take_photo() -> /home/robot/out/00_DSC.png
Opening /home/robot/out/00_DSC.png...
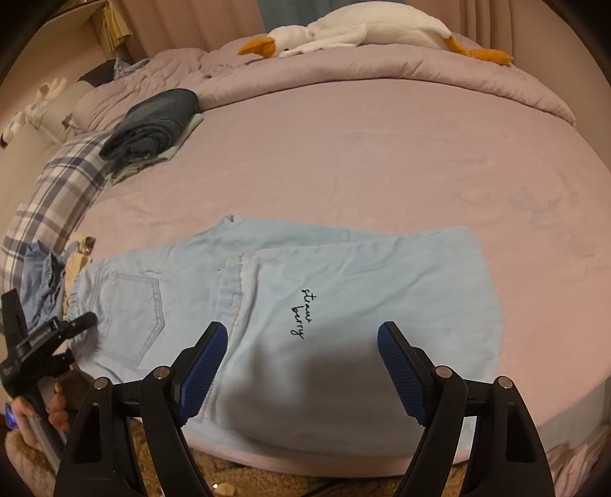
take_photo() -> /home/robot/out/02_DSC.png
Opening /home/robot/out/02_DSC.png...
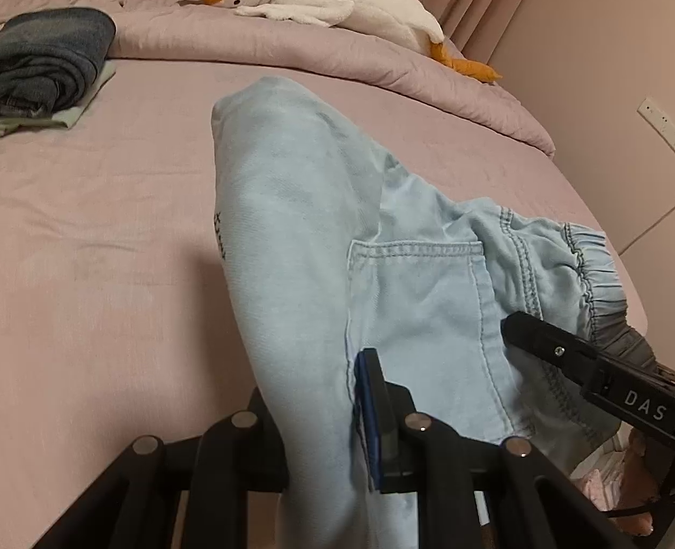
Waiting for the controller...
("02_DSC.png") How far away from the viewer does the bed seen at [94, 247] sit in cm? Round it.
about 21 cm

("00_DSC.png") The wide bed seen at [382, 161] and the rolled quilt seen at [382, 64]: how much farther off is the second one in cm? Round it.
about 13 cm

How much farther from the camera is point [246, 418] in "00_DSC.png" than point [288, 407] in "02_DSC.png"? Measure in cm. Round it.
5 cm

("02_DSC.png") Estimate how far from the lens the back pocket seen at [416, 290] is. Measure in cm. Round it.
about 15 cm

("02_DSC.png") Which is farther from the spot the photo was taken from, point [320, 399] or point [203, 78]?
point [203, 78]

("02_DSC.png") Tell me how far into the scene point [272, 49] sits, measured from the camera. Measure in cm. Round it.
about 48 cm

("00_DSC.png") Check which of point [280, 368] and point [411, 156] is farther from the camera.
point [411, 156]

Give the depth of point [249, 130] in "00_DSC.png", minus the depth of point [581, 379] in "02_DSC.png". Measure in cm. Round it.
27 cm

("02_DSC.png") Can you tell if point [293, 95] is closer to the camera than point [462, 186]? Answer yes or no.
yes

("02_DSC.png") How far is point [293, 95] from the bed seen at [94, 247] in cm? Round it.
about 20 cm

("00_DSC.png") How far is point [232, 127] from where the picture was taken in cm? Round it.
about 41 cm

